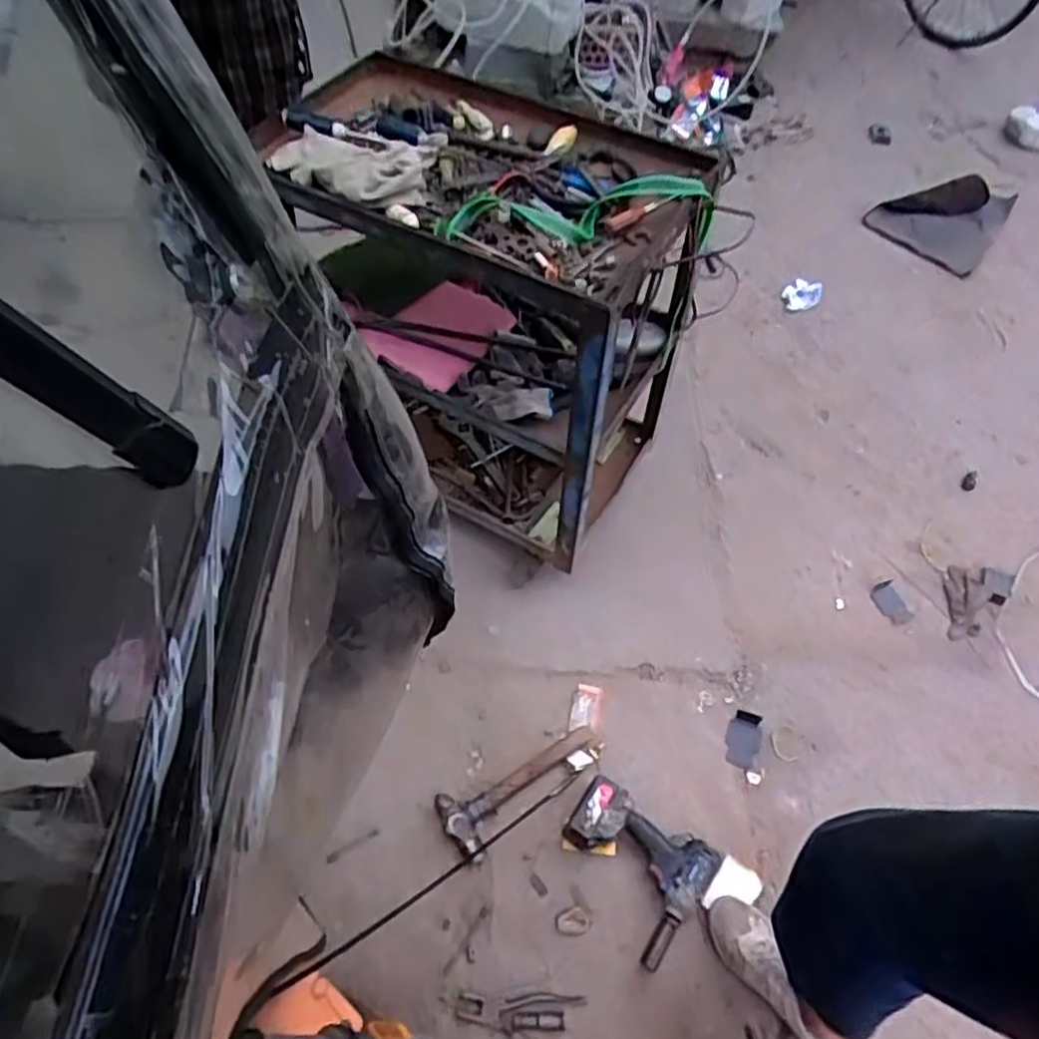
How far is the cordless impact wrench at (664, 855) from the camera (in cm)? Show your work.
Opposite edges: (563, 827), (694, 912)
True size across the line of sight ≈ 24.5 cm
Apparent size = √((694 - 563)² + (912 - 827)²) = 156 px
Focal length ≈ 720 px
Depth = focal length × true size / apparent size = 720 × 24.5 / 156 = 113.1 cm
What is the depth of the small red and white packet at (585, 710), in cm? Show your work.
Opposite edges: (582, 683), (574, 731)
True size across the line of sight ≈ 8.9 cm
Apparent size = √((582 - 574)² + (731 - 683)²) = 49 px
Depth = focal length × true size / apparent size = 720 × 8.9 / 49 = 130.8 cm
